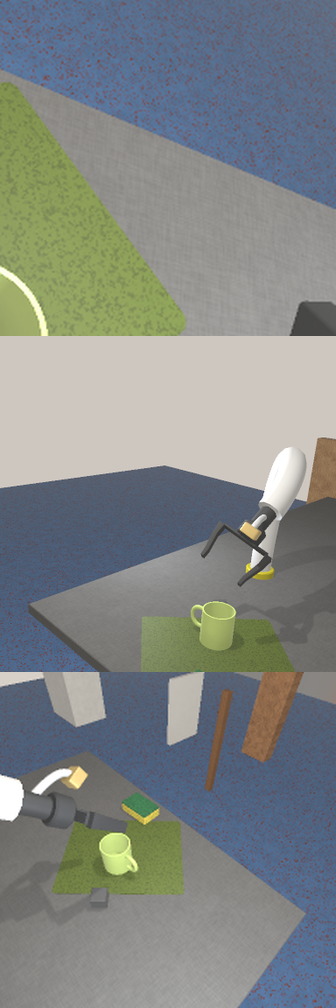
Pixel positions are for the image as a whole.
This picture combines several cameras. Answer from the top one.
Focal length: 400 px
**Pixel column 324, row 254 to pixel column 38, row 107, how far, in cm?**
34.6 cm.

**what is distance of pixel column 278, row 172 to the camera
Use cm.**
217.3 cm.

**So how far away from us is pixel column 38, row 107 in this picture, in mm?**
352 mm.

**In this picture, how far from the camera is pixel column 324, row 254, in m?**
0.490 m.

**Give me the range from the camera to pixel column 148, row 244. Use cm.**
34.9 cm.

